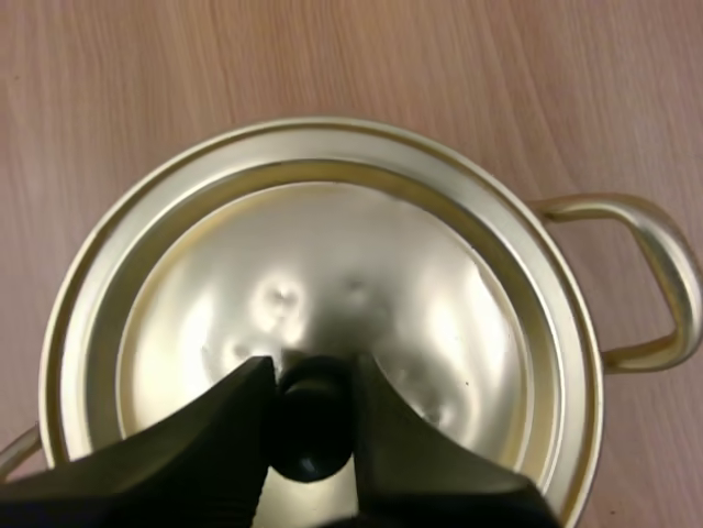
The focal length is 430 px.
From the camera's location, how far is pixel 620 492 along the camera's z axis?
19.6cm

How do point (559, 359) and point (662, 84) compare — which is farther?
point (662, 84)

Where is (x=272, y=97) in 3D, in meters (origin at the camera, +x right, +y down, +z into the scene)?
(-0.040, -0.077, 0.199)

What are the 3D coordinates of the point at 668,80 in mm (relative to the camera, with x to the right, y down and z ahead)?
(136, -80, 186)

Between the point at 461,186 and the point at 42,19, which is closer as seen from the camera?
the point at 461,186

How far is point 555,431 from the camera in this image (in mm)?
129

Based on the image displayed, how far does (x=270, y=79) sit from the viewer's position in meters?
0.198

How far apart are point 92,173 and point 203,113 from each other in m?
0.063

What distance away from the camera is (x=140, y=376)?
0.153 metres

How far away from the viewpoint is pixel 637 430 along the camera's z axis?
194mm

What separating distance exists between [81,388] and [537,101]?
215 millimetres

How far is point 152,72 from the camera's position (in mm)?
202

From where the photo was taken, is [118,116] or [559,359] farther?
[118,116]

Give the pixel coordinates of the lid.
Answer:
[331, 276]

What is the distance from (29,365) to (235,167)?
0.552ft

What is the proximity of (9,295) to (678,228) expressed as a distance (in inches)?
12.34

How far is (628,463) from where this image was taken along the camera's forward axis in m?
0.195

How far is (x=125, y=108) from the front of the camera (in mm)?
204
